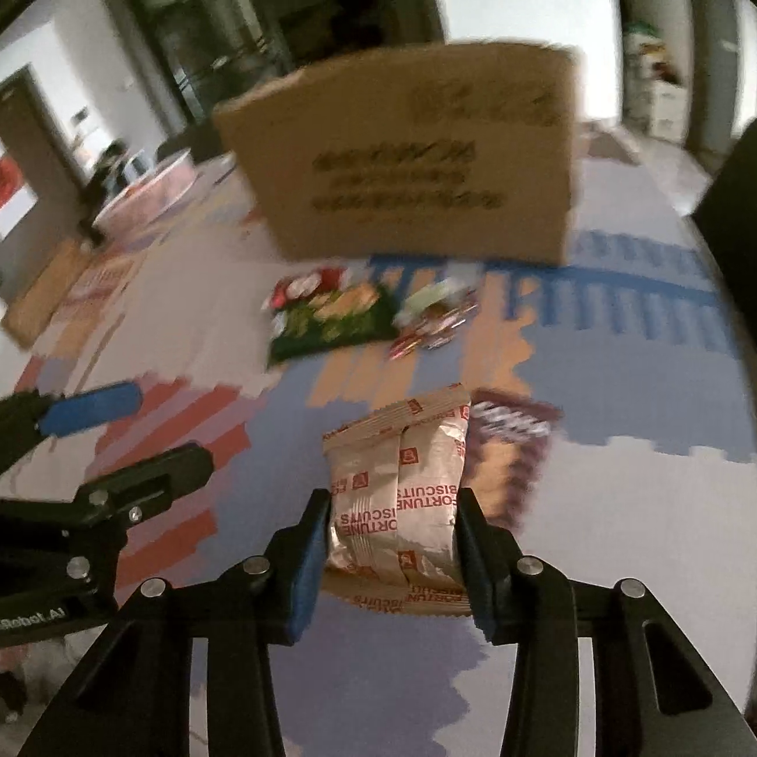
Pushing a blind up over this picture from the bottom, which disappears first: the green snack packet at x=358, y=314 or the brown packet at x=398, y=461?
the brown packet
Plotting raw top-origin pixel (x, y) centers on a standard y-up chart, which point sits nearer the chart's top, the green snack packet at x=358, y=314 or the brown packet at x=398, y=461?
the brown packet
